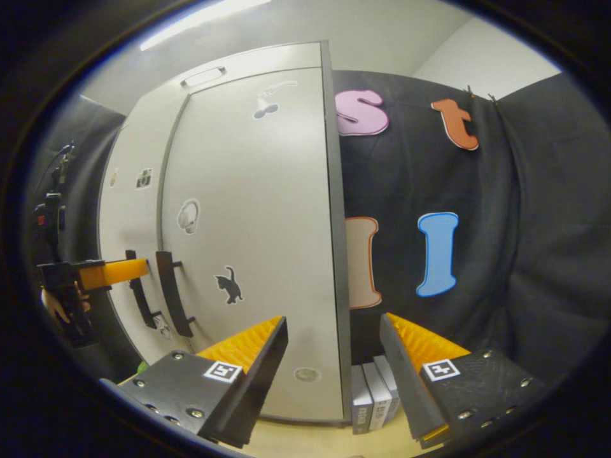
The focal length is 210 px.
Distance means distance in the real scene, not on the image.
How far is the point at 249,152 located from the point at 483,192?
71.9cm

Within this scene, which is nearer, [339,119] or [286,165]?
[286,165]

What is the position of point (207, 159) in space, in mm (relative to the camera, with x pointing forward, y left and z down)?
(257, 144, -113)

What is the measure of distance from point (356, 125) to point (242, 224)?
50.7 centimetres

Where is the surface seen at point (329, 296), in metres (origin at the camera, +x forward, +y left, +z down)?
(0.236, -0.028, 0.094)

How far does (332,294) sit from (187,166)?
29.3cm

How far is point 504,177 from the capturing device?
451 millimetres

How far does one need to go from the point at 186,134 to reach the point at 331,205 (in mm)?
279

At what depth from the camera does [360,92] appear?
0.546 metres

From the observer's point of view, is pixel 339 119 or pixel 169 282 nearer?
pixel 169 282

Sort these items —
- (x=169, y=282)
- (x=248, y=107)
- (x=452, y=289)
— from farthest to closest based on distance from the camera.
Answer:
(x=452, y=289)
(x=248, y=107)
(x=169, y=282)

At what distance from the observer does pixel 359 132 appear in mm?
534

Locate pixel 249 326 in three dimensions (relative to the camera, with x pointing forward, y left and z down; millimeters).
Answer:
(247, 82, 150)

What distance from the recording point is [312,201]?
0.782ft

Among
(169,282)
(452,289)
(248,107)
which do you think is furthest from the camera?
(452,289)

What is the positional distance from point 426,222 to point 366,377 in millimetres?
501

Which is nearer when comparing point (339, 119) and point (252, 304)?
point (252, 304)

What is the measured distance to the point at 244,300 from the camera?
24.7 cm

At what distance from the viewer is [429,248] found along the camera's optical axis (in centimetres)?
53.5

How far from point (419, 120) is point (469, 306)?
2.609 ft

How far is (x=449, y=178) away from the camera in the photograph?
1.675ft

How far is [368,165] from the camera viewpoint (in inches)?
21.13

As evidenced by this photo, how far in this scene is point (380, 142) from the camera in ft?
1.745
